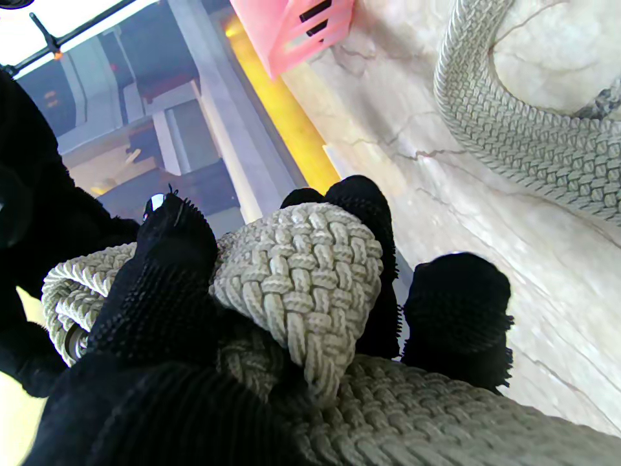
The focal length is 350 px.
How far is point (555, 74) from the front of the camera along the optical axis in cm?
15.5

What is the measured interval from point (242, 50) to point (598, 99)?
0.77 metres

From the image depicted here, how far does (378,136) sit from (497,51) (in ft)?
0.66

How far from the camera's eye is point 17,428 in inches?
15.48

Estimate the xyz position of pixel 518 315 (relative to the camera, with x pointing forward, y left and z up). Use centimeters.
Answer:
(27.6, -15.2, -6.1)

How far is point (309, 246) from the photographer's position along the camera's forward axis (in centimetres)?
8.3

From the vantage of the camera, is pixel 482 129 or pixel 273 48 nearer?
pixel 482 129

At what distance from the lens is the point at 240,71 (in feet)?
2.45

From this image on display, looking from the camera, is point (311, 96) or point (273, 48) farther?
point (311, 96)

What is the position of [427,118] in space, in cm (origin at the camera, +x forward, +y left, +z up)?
(26.6, -8.2, 8.2)

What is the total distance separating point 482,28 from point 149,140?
0.63 m

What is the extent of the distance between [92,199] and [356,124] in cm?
30.7

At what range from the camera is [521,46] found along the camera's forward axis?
0.537ft

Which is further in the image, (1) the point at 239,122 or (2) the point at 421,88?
(1) the point at 239,122

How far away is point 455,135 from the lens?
0.24 meters

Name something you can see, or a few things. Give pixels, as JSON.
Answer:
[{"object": "roll", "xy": [296, 279]}]

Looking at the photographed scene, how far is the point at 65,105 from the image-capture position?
772 millimetres

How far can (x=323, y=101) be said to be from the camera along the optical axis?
0.52 metres
